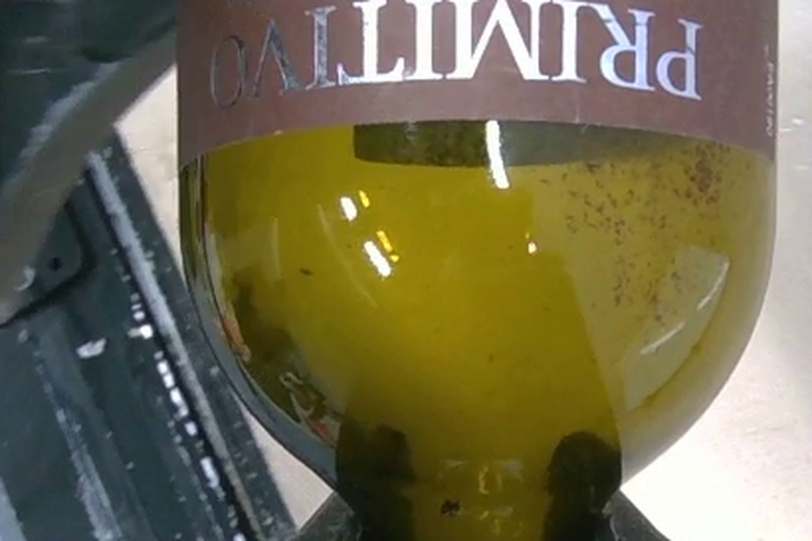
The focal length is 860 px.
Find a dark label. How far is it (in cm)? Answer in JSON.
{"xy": [377, 10], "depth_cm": 8.0}
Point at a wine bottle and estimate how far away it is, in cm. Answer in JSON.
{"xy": [476, 149], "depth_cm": 8.1}
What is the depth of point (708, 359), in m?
0.10
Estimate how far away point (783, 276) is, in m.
0.32
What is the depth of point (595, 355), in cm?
8.9
